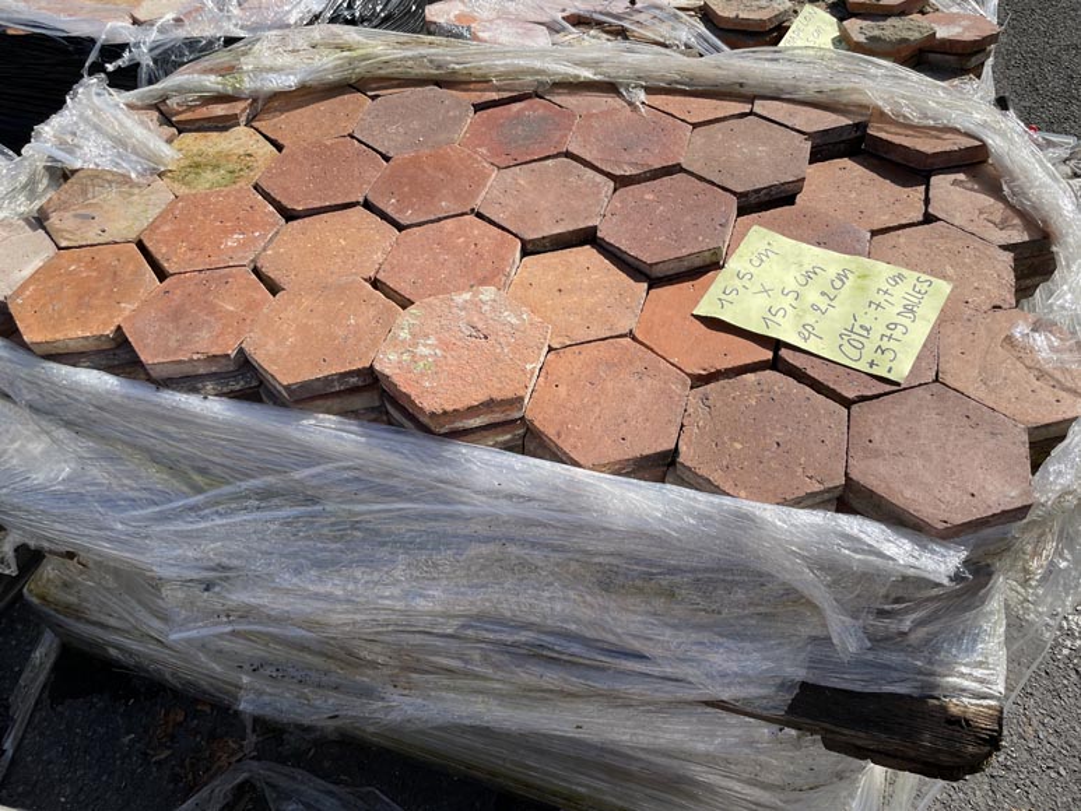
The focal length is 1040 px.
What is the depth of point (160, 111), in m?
1.229
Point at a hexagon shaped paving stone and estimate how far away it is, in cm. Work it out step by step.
Position in the image: (937, 463)
Endpoints: (849, 445), (1029, 481)
Apparent size = sqrt((1029 - 849)^2 + (481 - 445)^2) = 184 px
True size: about 15.2 cm
Distance = focal length * true size / apparent size = 1040 * 15.2 / 184 = 85.9 cm
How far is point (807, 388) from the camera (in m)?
0.921
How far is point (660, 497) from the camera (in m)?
0.862
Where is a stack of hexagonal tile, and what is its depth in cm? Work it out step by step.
Position in the image: (562, 290)
Endpoints: (0, 231), (1074, 382)
Apparent size = sqrt((1074 - 0)^2 + (382 - 231)^2) = 1085 px
True size: about 104.8 cm
Distance = focal length * true size / apparent size = 1040 * 104.8 / 1085 = 100.5 cm
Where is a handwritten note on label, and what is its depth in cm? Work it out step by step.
Position in the image: (827, 304)
Endpoints: (718, 276), (930, 329)
Apparent size = sqrt((930 - 718)^2 + (329 - 276)^2) = 219 px
True size: about 20.5 cm
Distance = focal length * true size / apparent size = 1040 * 20.5 / 219 = 97.4 cm
